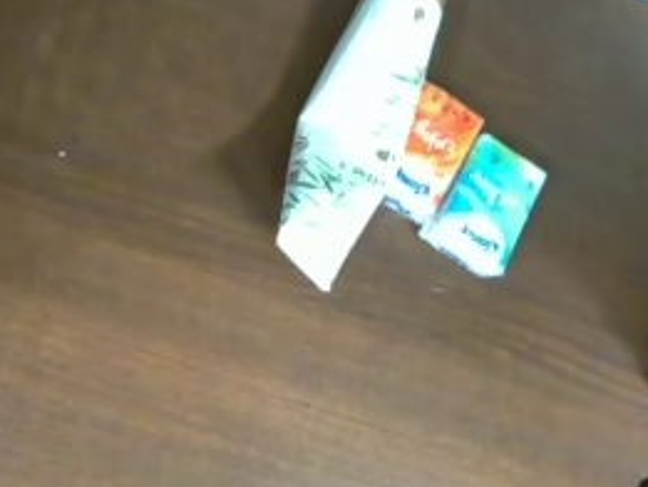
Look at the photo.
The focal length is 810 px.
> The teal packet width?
52 mm
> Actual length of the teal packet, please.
77 mm
